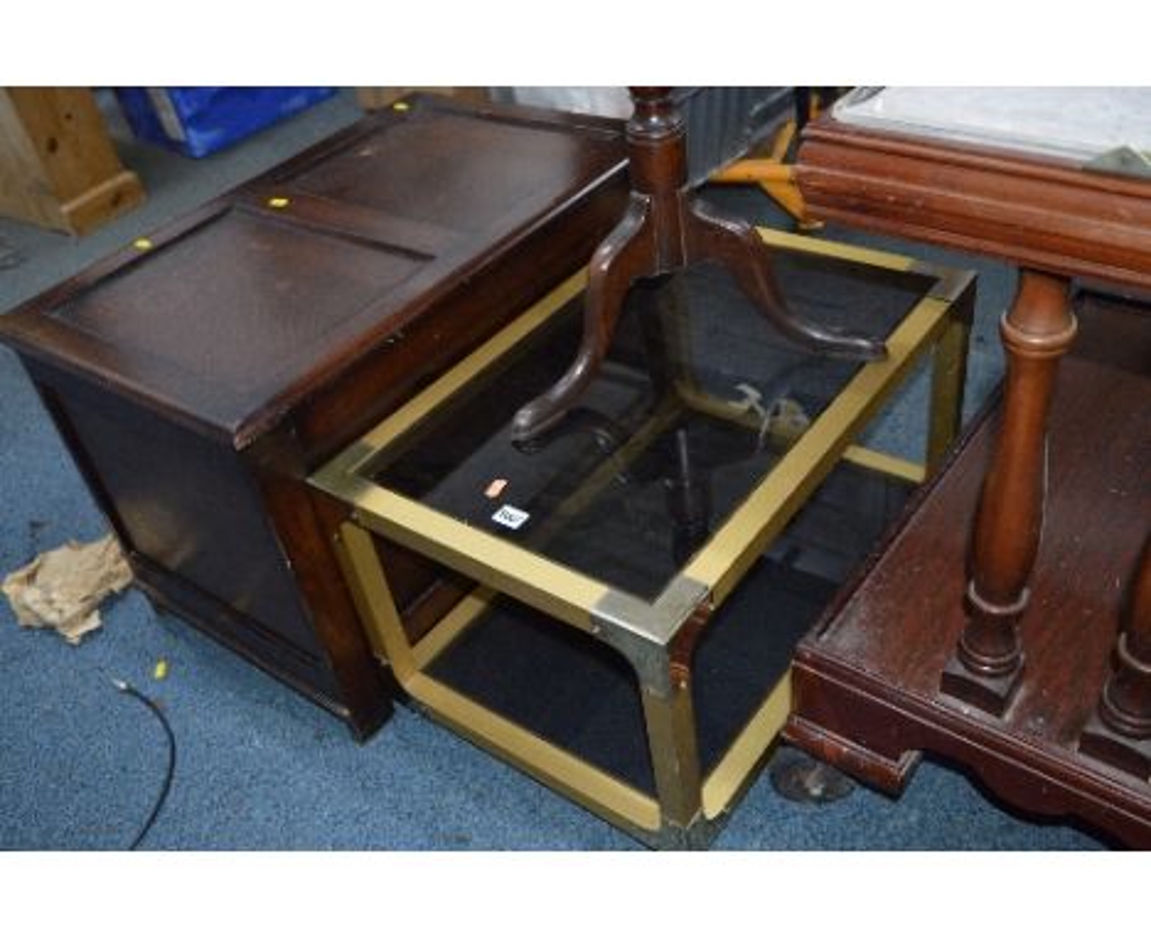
Q1. Grasp planning: width of the brass coffee table near x=643, y=520?
A1. 1.6 feet

Q2. What's the end-to-end length of the brass coffee table near x=643, y=520?
A2. 2.3 feet

Q3. What does the turned wooden leg near x=1012, y=498 measure lengthwise?
A3. 1.2 feet

